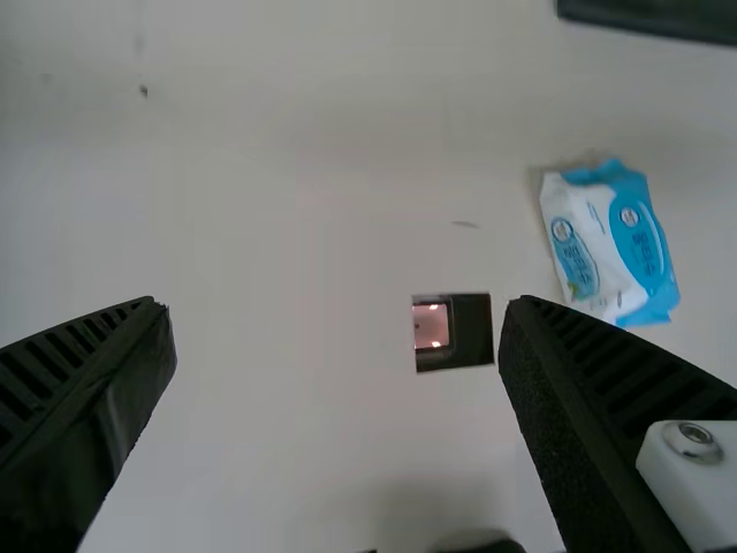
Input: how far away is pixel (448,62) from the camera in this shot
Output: Pixel (448,62) sits about 38.7 cm away.
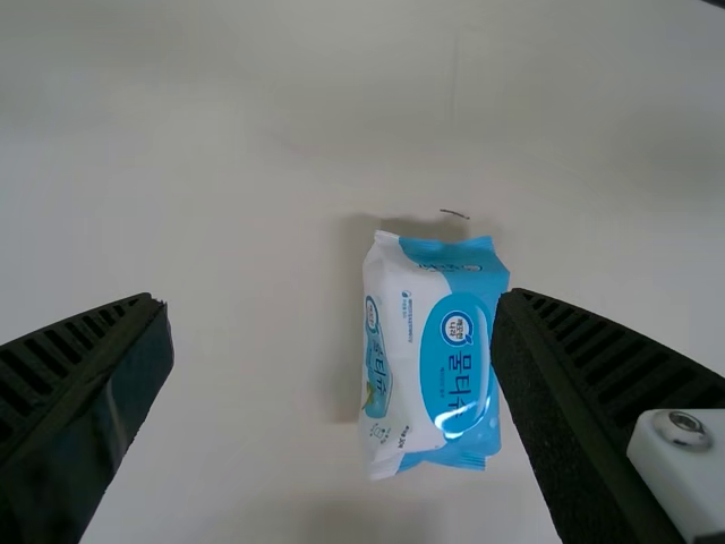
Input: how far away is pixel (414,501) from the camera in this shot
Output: Pixel (414,501) sits about 30.9 cm away.
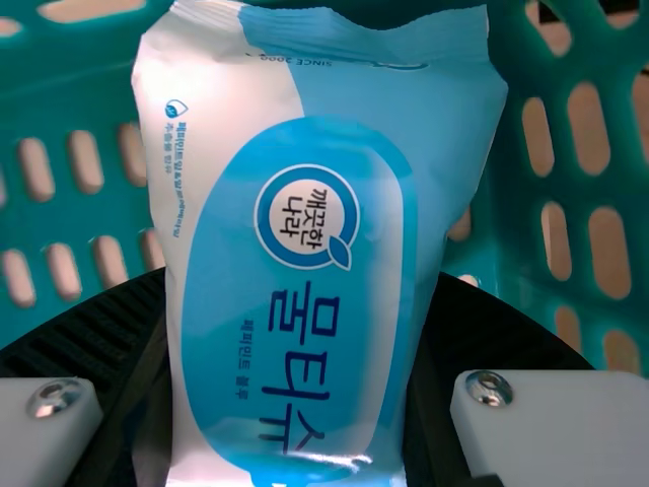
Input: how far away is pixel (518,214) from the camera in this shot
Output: Pixel (518,214) sits about 13.2 cm away.
